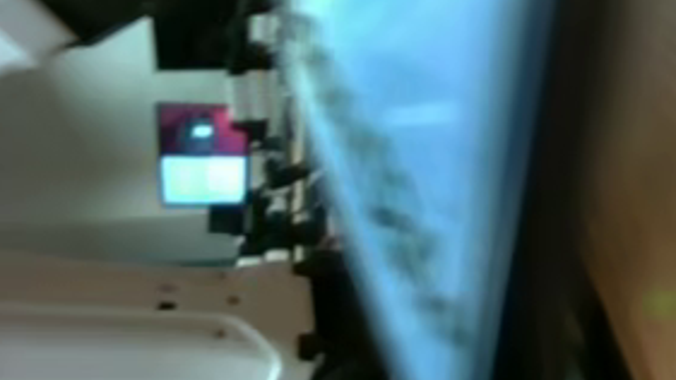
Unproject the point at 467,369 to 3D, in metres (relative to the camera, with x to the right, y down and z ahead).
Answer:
(0.010, 0.014, 0.060)

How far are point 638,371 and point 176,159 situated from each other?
292.0 centimetres

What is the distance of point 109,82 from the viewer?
3.525 m

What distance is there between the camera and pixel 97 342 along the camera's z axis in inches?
14.39

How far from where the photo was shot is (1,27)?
0.237m

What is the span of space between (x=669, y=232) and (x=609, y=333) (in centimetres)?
9.5

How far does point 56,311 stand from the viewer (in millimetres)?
363

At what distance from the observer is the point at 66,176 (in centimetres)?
368.1

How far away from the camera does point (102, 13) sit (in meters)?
0.232

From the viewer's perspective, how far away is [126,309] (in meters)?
0.372

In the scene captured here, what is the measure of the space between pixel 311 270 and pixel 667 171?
0.186 meters

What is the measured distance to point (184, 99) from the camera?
3232 millimetres

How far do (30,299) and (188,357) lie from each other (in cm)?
7.0

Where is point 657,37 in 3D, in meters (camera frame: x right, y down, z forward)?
(0.153, -0.073, 0.352)

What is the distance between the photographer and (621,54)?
39.0 cm

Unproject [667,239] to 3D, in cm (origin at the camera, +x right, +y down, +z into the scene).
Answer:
(15.8, 2.5, 35.8)

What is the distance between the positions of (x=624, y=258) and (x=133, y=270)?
9.67 inches
